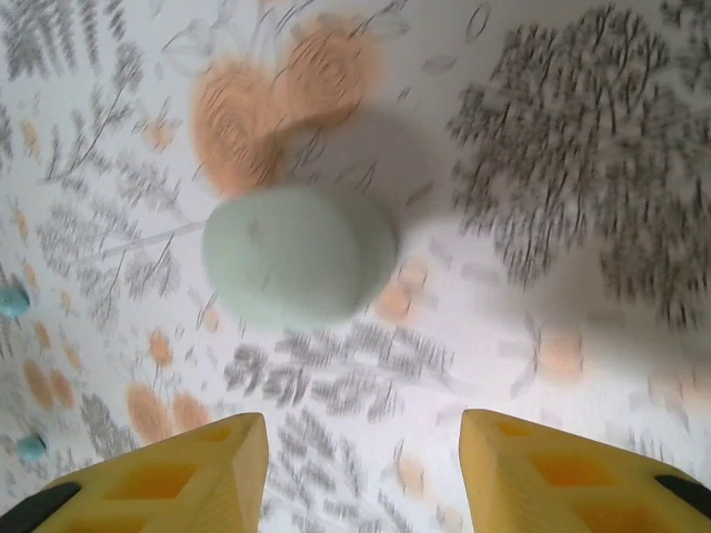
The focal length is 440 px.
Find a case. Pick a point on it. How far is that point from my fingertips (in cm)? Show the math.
Where the fingertips would meet: pixel (364, 431), depth ≈ 9.3 cm
Case: pixel (298, 253), depth ≈ 11.8 cm
Ahead = object depth − fingertip depth = 11.8 − 9.3 = 2.5 cm
Right of the fingertips ≈ -1.8 cm
Down from the fingertips ≈ -3.9 cm
Straight-line distance = √(ahead² + right² + down²) = √(2.5² + (-1.8)² + (-3.9)²) = 5.0 cm
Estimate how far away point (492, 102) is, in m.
0.103
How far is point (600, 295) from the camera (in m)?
0.102
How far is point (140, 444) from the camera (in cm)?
25.3
